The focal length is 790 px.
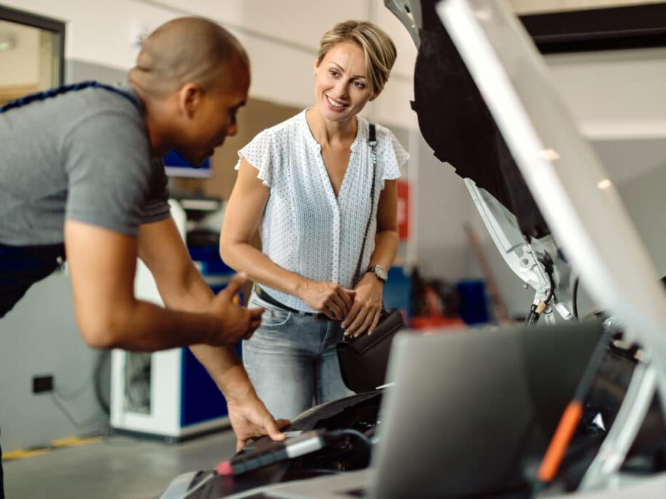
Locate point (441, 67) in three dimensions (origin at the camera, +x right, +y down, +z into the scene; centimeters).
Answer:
(23, -39, 168)

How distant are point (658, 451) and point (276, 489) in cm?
55

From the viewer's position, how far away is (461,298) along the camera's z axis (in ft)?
34.3

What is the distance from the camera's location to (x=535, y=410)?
3.54ft

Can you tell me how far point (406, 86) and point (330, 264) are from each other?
7.57 m

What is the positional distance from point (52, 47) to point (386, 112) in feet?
15.5

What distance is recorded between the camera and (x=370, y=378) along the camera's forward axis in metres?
2.03

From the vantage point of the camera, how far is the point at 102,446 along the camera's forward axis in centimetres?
487

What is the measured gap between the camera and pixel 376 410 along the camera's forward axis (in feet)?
5.58

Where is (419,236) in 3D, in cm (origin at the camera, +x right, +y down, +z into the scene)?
(106, -16, 967)

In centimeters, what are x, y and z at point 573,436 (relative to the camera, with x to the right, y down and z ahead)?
(43, 33, 141)

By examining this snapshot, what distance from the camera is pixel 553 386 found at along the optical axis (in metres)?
1.11

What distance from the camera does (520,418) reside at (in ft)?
3.46

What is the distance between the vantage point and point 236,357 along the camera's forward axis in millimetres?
1590

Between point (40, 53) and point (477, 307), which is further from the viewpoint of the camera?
point (477, 307)

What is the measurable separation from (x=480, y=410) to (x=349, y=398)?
2.61 ft

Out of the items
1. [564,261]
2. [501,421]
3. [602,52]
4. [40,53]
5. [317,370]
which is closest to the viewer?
[501,421]

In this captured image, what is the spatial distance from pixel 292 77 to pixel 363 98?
5078 millimetres

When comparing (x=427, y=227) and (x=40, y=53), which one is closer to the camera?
(x=40, y=53)

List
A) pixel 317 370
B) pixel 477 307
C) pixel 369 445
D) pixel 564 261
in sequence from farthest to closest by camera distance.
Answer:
pixel 477 307, pixel 317 370, pixel 564 261, pixel 369 445

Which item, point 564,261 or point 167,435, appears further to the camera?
point 167,435

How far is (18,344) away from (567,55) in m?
6.54

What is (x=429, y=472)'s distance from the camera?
3.21 ft
